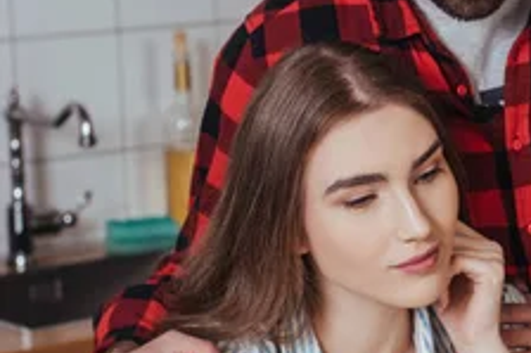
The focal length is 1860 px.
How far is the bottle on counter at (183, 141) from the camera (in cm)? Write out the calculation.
Edges: (180, 31), (180, 226)
Physical size: about 33.0 cm
Size in pixels = 226 - 31 = 195 px
Distance = focal length * physical size / size in pixels = 1860 * 33.0 / 195 = 314.8 cm
